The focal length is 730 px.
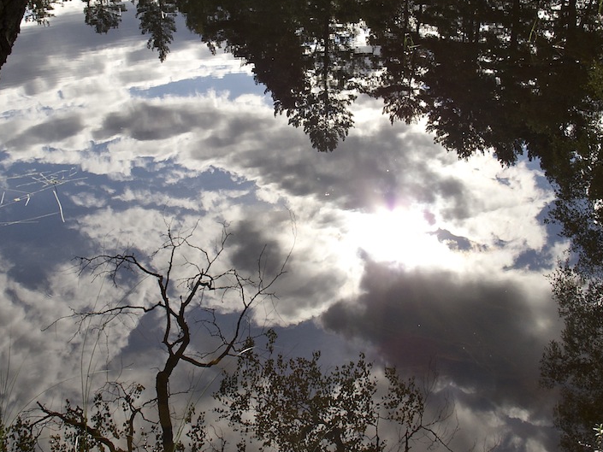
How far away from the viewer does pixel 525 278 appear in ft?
18.7

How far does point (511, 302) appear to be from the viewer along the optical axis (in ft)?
17.8

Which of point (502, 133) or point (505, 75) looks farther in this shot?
point (505, 75)

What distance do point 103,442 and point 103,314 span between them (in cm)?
123

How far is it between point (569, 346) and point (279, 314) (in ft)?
6.37

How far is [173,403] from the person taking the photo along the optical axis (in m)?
4.40

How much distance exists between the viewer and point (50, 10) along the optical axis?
1229cm

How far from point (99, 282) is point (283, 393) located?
1747mm

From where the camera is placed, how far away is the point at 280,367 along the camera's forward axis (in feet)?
15.7

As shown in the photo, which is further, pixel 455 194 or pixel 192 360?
pixel 455 194

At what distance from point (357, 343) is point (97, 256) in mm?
2176

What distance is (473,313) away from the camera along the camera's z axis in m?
5.30

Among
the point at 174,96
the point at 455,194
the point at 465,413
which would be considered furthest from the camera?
the point at 174,96

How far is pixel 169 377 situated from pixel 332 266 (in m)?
1.69

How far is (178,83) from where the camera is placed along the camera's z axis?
9.47 m

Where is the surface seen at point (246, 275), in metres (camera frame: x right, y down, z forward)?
(-0.42, 0.37, 5.60)

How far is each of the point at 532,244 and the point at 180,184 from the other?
125 inches

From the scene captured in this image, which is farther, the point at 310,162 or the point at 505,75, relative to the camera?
the point at 505,75

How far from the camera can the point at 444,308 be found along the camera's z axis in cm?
533

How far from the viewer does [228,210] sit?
6452 millimetres

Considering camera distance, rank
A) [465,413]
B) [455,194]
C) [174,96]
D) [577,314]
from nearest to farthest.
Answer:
[465,413], [577,314], [455,194], [174,96]

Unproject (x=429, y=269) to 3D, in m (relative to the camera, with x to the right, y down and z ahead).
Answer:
(0.99, 0.33, 5.78)

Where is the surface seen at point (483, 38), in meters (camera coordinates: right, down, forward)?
(2.76, -2.85, 11.00)
